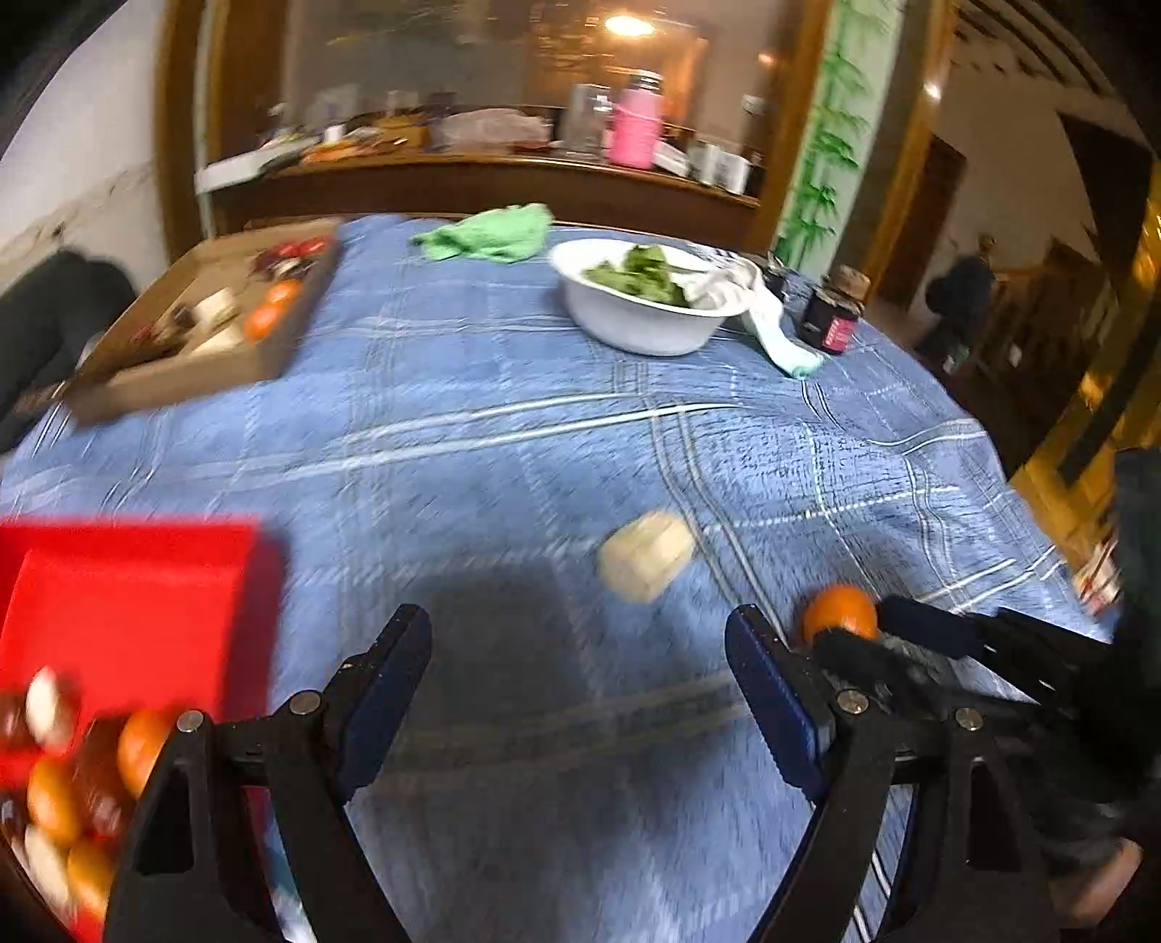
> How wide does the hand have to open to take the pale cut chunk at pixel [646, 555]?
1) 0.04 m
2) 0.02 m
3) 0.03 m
1)
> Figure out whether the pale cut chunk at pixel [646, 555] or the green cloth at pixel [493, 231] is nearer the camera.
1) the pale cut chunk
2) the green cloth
1)
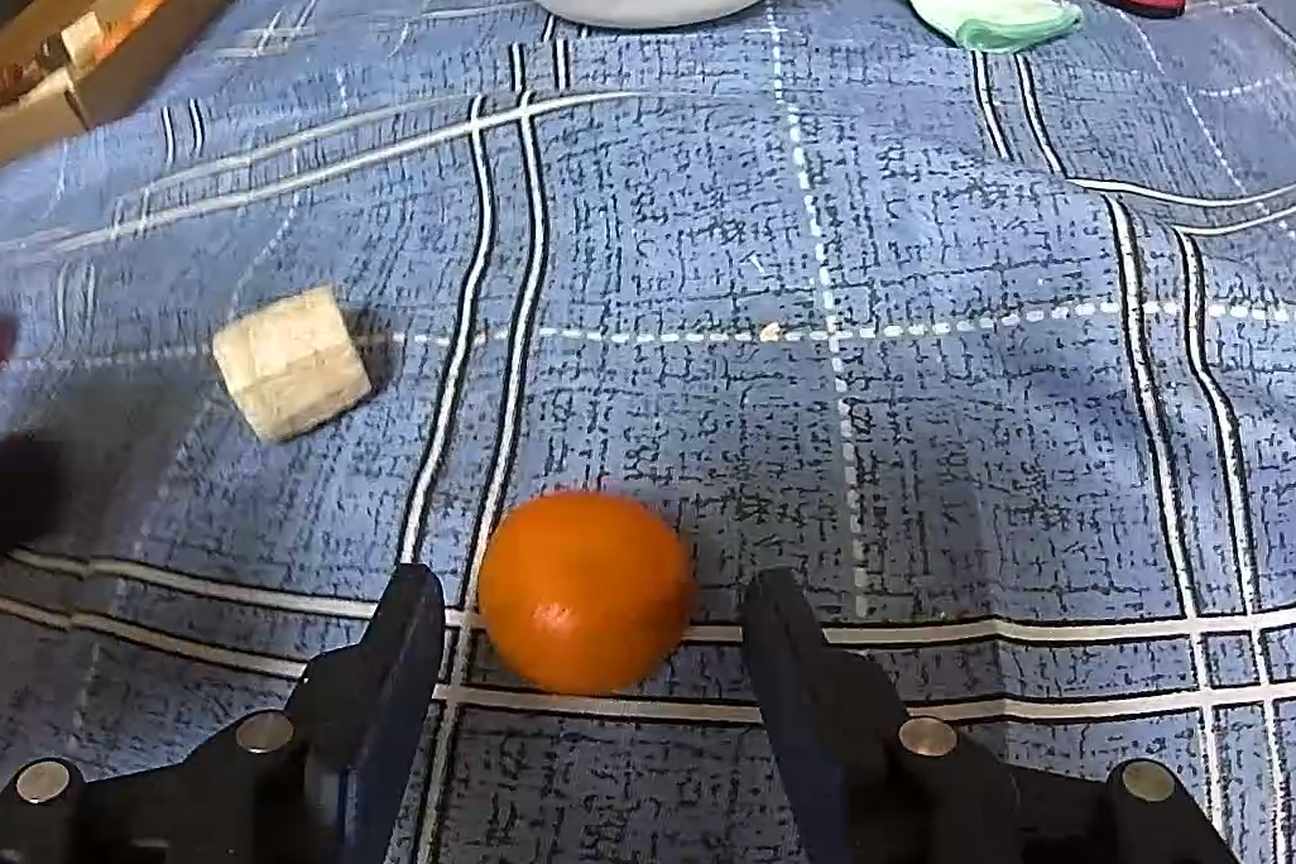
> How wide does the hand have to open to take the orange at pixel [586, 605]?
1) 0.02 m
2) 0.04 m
2)
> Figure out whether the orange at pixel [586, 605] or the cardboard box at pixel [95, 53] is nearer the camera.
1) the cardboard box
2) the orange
2)
